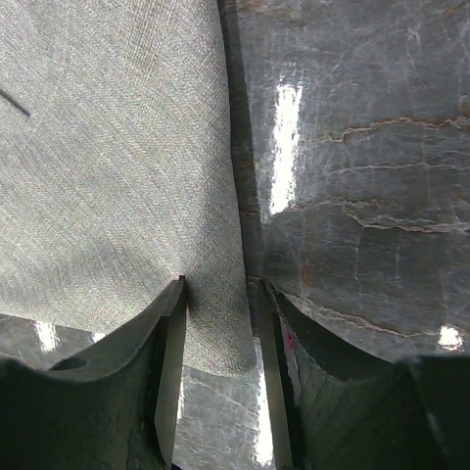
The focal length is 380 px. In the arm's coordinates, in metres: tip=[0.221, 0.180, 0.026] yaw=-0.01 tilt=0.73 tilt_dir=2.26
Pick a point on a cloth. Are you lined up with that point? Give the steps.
Cloth: at (75, 188)
Spot straight below the gripper: (227, 285)
Error right in the picture ≈ -0.084 m
Error up in the picture ≈ 0.031 m
Picture right, in the arm's axes = (cos(yaw), sin(yaw)) = (cos(-0.01), sin(-0.01)) = (1.000, -0.010)
Picture up, in the arm's axes = (-sin(yaw), cos(yaw)) = (0.010, 1.000)
Move = error right × picture right + error up × picture up = -0.084 × (1.000, -0.010) + 0.031 × (0.010, 1.000) = (-0.084, 0.032) m
Target = tip + move = (0.221, 0.180) + (-0.084, 0.032) = (0.137, 0.212) m
Length of the move = √((-0.084)² + 0.032²) = 0.090 m
Lined up (within 0.02 m)? 0.090 ≥ 0.02, so no
